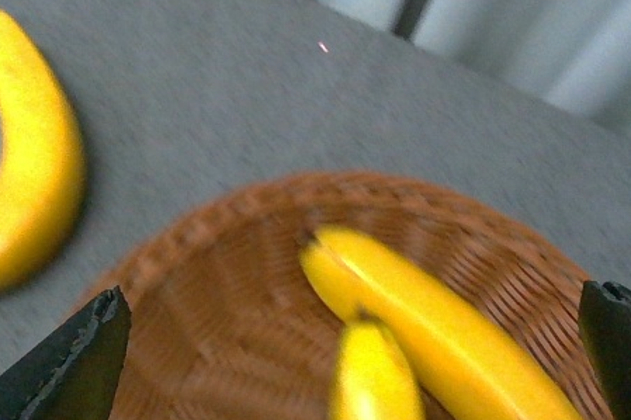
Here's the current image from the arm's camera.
Suppose the image is mirrored so that its left and right trade places. Is the banana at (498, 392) then on the right or left side?
left
If you push the banana sideways from its right side, as seen from the camera, does it move away from the gripper or toward the gripper?
toward the gripper
